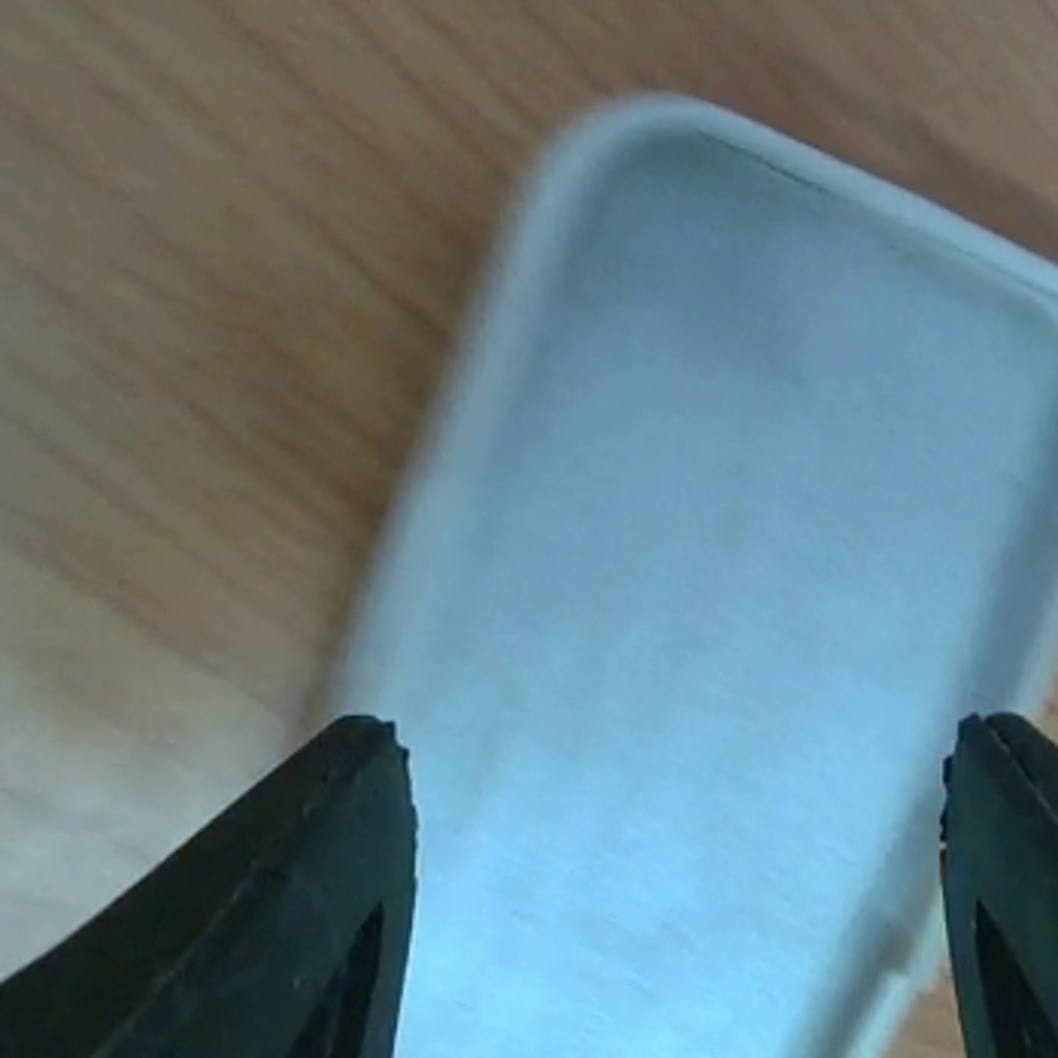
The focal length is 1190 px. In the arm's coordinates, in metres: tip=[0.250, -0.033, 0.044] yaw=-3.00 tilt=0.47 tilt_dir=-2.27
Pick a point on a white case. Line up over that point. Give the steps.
White case: at (765, 535)
Going straight down, the gripper lands at: (564, 640)
Error right in the image ≈ 0.023 m
Error up in the image ≈ 0.009 m
Image right, in the arm's axes = (cos(yaw), sin(yaw)) = (cos(-3.00), sin(-3.00)) = (-0.990, -0.141)
Image up, in the arm's axes = (-sin(yaw), cos(yaw)) = (0.141, -0.990)
Move = error right × image right + error up × image up = 0.023 × (-0.990, -0.141) + 0.009 × (0.141, -0.990) = (-0.022, -0.012) m
Goal = tip + move = (0.250, -0.033) + (-0.022, -0.012) = (0.228, -0.045) m
Length of the move = √((-0.022)² + (-0.012)²) = 0.025 m
Lined up already (within 0.02 m)? 0.025 ≥ 0.02, so no
